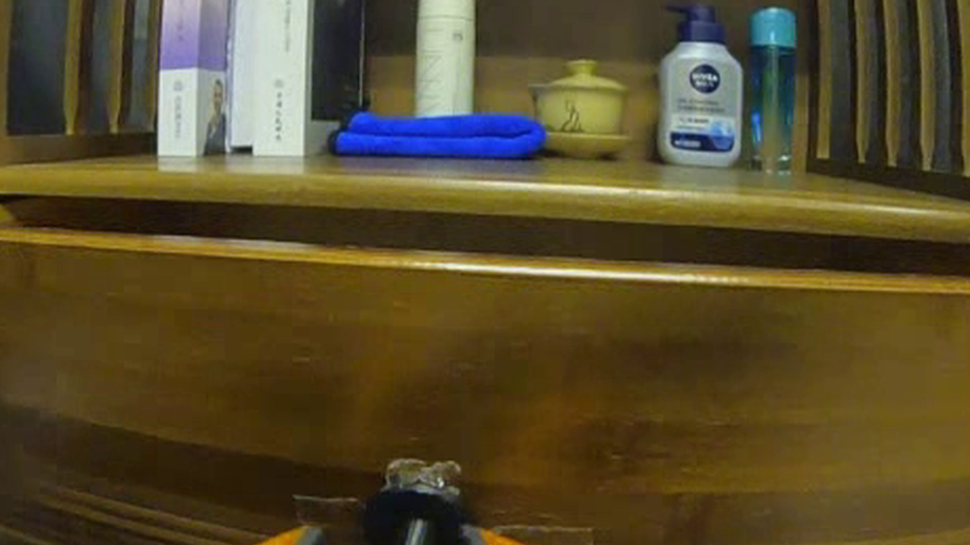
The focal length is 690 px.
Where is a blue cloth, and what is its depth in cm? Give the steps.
Pixel: (482, 133)
Endpoints: (337, 134), (543, 137)
Size in pixels = sqrt((543 - 337)^2 + (137 - 134)^2) = 206 px
Physical size: about 13.4 cm
Distance = focal length * physical size / size in pixels = 690 * 13.4 / 206 = 44.9 cm
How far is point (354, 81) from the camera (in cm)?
52.8
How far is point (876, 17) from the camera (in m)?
0.369
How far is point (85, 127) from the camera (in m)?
0.408
